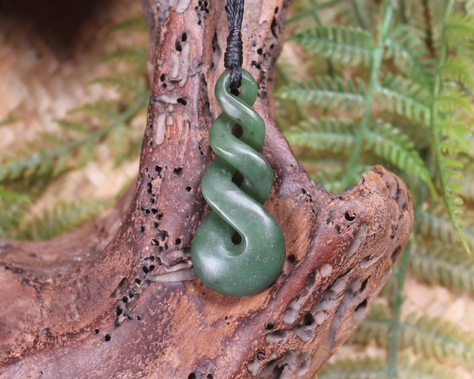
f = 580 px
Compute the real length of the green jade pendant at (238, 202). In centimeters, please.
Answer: 5.0
